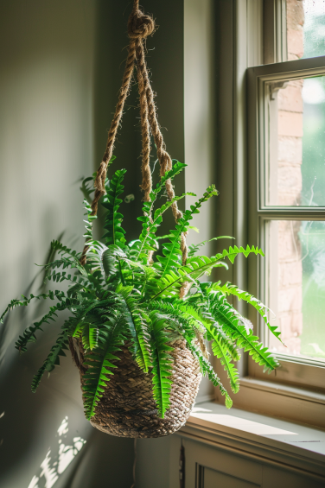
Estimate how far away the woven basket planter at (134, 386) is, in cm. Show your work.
Opposite edges: (91, 423), (184, 342)
Actual size ≈ 28.2 cm
Apparent size = sqrt((184 - 91)^2 + (423 - 342)^2) = 123 px
Focal length ≈ 410 px
Depth = focal length * actual size / apparent size = 410 * 28.2 / 123 = 94.0 cm
